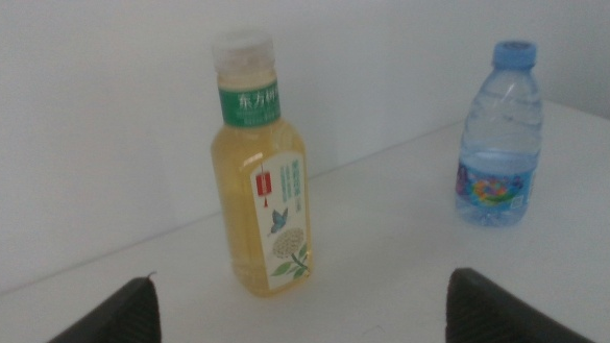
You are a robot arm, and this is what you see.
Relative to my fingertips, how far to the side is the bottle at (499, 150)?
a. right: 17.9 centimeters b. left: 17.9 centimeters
a. right: 17.9 centimeters
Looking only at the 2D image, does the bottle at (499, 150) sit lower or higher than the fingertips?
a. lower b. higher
b. higher
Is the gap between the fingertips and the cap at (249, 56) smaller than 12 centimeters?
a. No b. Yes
a. No
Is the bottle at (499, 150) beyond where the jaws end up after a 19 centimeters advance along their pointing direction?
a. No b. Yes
b. Yes
